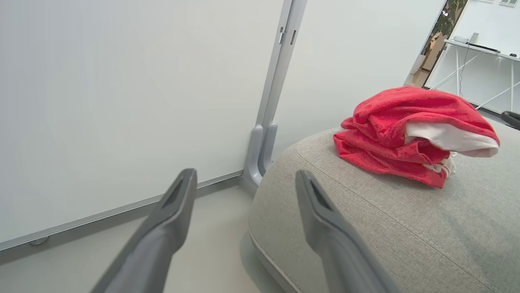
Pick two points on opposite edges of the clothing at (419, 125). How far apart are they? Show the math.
True span ≈ 12.3 cm
Edges: (408, 178), (428, 90)
Span in the image = √((428 - 408)² + (178 - 90)²) = 90 px
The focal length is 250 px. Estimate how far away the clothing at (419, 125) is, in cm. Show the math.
Depth = focal length · true span / span in the image = 250 · 12.3 / 90 = 34.2 cm
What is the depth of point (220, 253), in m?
0.616
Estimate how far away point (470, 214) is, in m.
0.322
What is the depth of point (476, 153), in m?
0.307
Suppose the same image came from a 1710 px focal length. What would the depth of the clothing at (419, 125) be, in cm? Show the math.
Depth = focal length · true span / span in the image = 1710 · 12.3 / 90 = 233.7 cm
